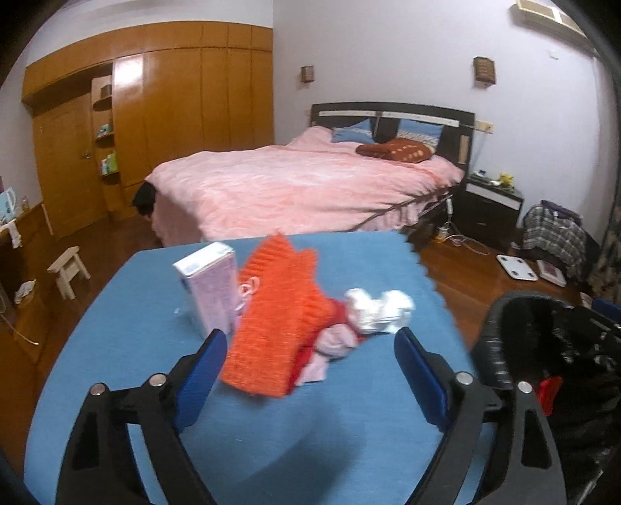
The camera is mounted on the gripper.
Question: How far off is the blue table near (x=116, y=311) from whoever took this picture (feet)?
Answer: 0.9 feet

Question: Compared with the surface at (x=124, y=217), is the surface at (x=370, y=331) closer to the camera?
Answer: yes

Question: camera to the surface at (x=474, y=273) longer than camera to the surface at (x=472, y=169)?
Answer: no

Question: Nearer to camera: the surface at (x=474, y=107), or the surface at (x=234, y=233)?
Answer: the surface at (x=234, y=233)

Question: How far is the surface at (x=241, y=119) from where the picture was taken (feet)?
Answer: 9.0 feet

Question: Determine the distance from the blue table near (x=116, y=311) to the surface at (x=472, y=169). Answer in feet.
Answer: 7.7 feet

